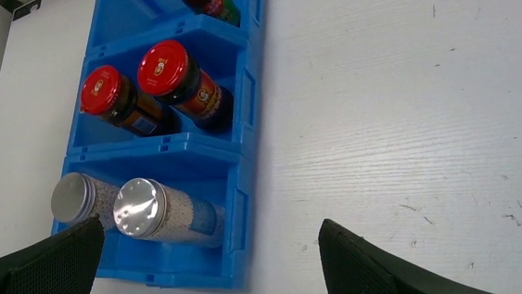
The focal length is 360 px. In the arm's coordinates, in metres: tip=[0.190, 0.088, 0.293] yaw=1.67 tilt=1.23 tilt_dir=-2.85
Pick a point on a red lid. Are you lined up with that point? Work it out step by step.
Red lid: at (164, 63)
Spot straight below the gripper: (350, 268)
Error right in the image ≈ -0.151 m
Error up in the image ≈ 0.217 m
Image right, in the arm's axes = (cos(yaw), sin(yaw)) = (cos(1.67), sin(1.67)) = (-0.099, 0.995)
Image up, in the arm's axes = (-sin(yaw), cos(yaw)) = (-0.995, -0.099)
Move = error right × image right + error up × image up = -0.151 × (-0.099, 0.995) + 0.217 × (-0.995, -0.099) = (-0.201, -0.172) m
Target = tip + move = (0.190, 0.088) + (-0.201, -0.172) = (-0.011, -0.084) m
Distance to move = √((-0.201)² + (-0.172)²) = 0.265 m
Lined up (within 0.02 m)? 0.265 ≥ 0.02, so no
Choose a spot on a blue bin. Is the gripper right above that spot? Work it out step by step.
Blue bin: at (218, 176)
Spot straight below the gripper: (350, 268)
Error right in the image ≈ -0.154 m
Error up in the image ≈ 0.122 m
Image right, in the arm's axes = (cos(yaw), sin(yaw)) = (cos(1.67), sin(1.67)) = (-0.099, 0.995)
Image up, in the arm's axes = (-sin(yaw), cos(yaw)) = (-0.995, -0.099)
Move = error right × image right + error up × image up = -0.154 × (-0.099, 0.995) + 0.122 × (-0.995, -0.099) = (-0.106, -0.165) m
Target = tip + move = (0.190, 0.088) + (-0.106, -0.165) = (0.084, -0.077) m
Distance to move = √((-0.106)² + (-0.165)²) = 0.196 m
Lined up (within 0.02 m)? 0.196 ≥ 0.02, so no
